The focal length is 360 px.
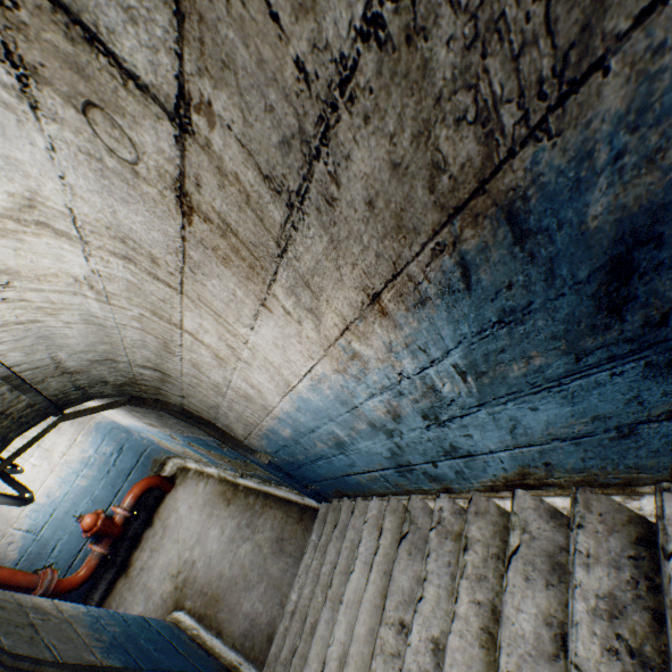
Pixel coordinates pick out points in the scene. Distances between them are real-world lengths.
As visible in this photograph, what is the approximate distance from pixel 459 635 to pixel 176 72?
2.21 metres

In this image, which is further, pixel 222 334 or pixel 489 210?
pixel 222 334

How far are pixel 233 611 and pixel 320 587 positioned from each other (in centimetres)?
158

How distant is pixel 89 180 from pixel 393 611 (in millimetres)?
2524

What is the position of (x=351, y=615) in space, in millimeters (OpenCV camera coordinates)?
(108, 1959, 2535)

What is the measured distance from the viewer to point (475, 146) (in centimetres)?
58

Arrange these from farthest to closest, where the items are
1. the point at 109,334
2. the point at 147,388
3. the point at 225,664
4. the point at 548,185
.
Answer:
the point at 225,664, the point at 147,388, the point at 109,334, the point at 548,185

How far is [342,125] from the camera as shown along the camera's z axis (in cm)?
62

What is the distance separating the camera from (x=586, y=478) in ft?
4.54

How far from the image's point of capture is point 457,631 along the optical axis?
164 cm

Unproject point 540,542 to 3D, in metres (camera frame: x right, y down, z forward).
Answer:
(0.86, 0.87, 1.55)

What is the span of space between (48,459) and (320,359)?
5313 mm

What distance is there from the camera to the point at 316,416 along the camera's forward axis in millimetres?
1893

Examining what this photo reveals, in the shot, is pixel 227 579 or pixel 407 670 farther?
pixel 227 579

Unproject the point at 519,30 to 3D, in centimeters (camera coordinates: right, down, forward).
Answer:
(22, -37, 46)

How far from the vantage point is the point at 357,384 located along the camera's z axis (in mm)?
1417

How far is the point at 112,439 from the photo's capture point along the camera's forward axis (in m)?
5.37

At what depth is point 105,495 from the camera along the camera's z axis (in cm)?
525

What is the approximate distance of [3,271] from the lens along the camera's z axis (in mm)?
1053

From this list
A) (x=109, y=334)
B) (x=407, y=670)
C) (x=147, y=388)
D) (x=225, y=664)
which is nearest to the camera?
(x=109, y=334)

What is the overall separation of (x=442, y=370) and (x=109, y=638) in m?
3.73

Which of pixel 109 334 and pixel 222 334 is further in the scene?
pixel 109 334

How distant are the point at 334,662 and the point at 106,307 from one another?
8.73ft
